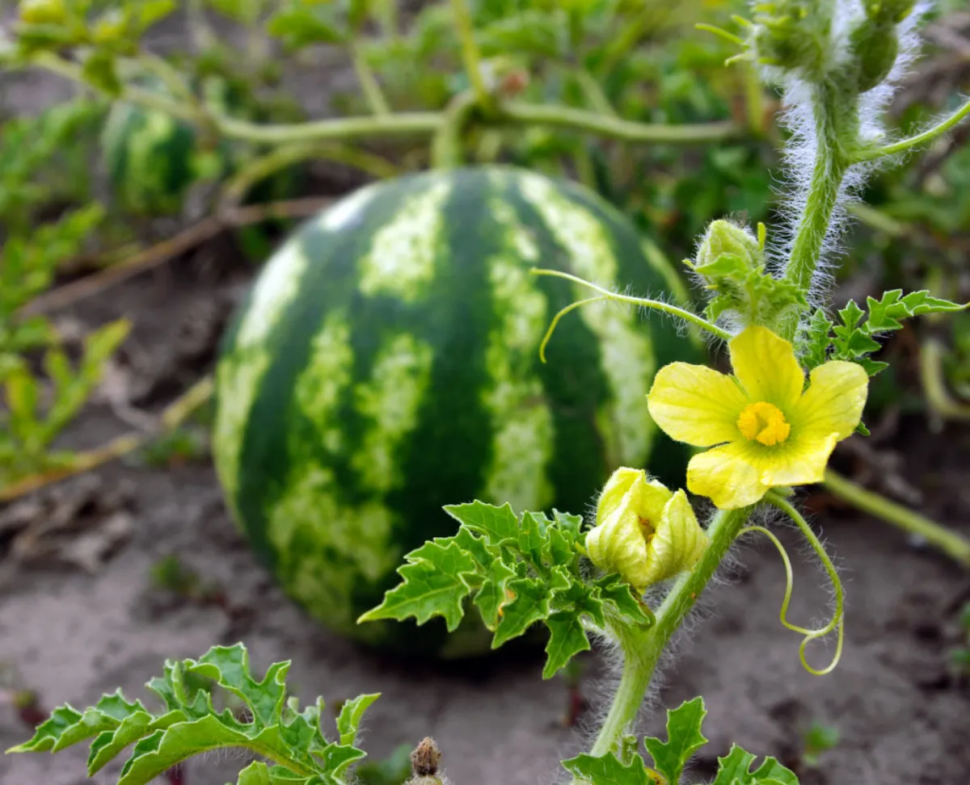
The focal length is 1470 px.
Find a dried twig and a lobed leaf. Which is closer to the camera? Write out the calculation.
Dried twig: at (171, 250), depth ≈ 71.1 cm
Lobed leaf: at (510, 580), depth ≈ 29.6 cm
Comparison: 29.6 < 71.1
Closer to the camera: lobed leaf
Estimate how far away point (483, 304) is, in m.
0.45
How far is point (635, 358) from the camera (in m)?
0.46
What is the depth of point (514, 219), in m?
0.48
